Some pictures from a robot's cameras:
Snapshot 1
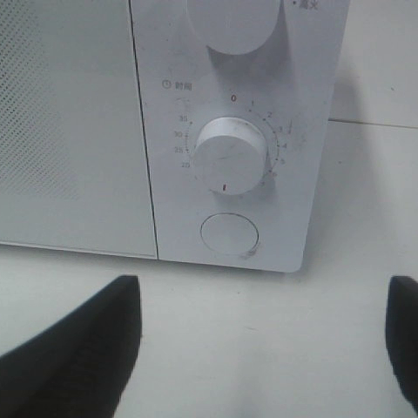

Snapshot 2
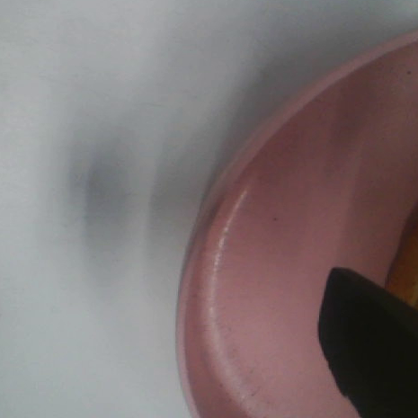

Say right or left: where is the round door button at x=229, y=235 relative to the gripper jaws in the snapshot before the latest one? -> left
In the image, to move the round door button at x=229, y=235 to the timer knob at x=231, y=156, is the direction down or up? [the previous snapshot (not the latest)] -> up
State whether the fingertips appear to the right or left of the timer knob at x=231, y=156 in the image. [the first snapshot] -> right
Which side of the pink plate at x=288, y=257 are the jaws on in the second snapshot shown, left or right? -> left
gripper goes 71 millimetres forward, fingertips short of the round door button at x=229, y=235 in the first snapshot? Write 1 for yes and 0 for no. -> 1
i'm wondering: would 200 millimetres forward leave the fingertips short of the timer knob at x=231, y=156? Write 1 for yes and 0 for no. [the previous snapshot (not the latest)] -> 0
